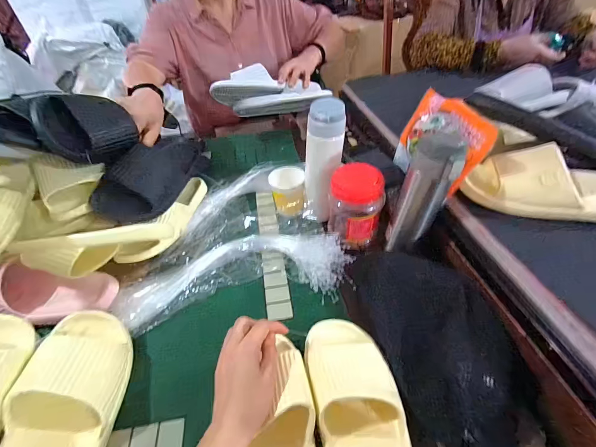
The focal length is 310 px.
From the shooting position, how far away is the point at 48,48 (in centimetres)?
196.2

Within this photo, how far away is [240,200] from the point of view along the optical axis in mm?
682

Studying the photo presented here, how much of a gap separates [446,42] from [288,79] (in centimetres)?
46.9

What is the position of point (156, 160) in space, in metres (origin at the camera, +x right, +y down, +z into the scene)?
(-0.259, -0.115, 0.561)

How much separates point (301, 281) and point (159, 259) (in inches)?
10.34

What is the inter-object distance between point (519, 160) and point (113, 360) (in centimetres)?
62.4

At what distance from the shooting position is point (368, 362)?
385 mm

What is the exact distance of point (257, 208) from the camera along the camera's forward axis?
0.655 m

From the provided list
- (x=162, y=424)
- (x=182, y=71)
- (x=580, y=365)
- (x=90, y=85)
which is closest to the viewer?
(x=580, y=365)

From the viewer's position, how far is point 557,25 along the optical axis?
3.074 ft

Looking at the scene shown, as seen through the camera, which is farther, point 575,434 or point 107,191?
point 107,191

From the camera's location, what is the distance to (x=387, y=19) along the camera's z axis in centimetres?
130.7

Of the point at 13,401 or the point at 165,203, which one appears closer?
the point at 13,401

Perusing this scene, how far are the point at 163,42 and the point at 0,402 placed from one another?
834mm

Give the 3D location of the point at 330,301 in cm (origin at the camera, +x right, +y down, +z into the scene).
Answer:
(5.2, 12.4, 48.4)

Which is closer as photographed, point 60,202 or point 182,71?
point 60,202

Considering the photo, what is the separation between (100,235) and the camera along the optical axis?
0.465 metres

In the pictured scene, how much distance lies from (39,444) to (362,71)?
2.102 meters

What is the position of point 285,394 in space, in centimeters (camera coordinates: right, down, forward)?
(-1.4, 18.5, 33.1)

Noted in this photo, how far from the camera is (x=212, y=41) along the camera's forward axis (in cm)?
85.7

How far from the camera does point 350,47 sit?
1875 mm

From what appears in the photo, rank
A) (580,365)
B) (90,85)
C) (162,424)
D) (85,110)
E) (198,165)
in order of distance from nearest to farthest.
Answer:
(580,365)
(162,424)
(85,110)
(198,165)
(90,85)

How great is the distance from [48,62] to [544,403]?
9.406 feet
